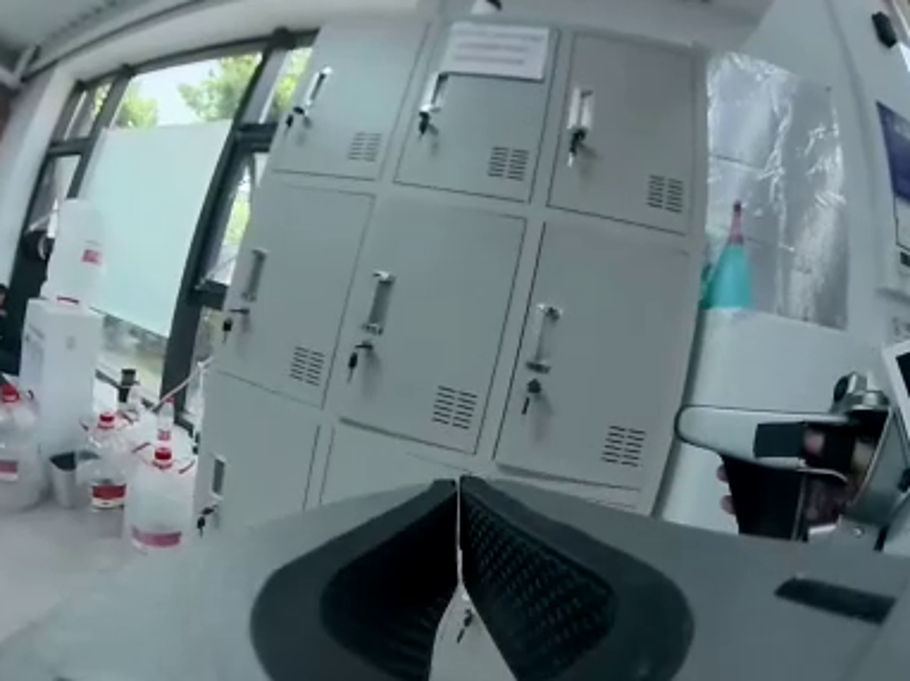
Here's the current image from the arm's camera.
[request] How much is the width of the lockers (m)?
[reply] 0.286 m.
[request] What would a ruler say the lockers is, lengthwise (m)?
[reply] 0.418 m.
